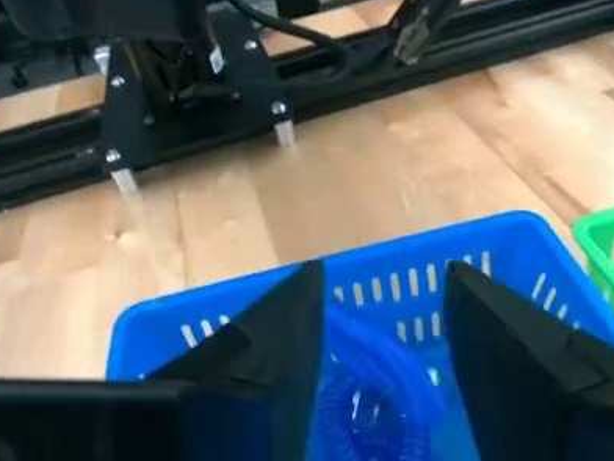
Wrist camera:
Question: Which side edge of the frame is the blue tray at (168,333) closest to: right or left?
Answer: left

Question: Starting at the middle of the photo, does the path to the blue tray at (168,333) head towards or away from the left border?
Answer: towards

